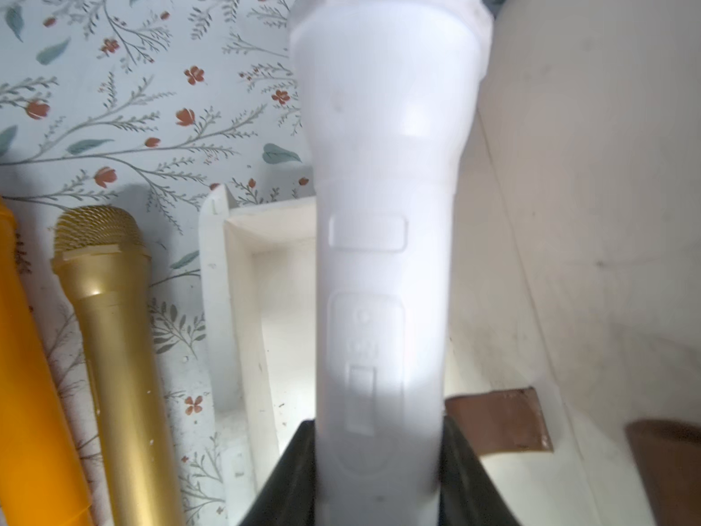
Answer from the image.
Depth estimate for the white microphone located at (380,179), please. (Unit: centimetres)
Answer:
6.5 cm
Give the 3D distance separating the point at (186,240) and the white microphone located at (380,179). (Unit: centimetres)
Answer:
22.2 cm
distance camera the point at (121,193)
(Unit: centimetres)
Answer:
24.7 cm
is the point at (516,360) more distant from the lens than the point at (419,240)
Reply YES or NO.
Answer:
YES
